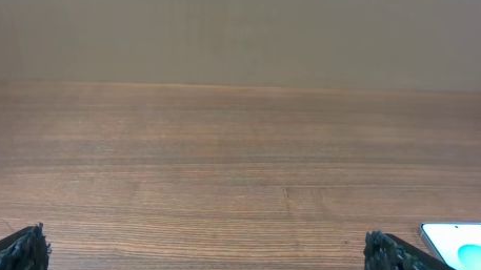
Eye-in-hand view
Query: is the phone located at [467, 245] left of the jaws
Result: No
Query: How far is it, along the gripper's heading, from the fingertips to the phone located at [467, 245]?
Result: 15.9 cm
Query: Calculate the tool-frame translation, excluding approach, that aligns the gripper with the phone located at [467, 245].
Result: Right: 23.2 cm, down: 16.0 cm
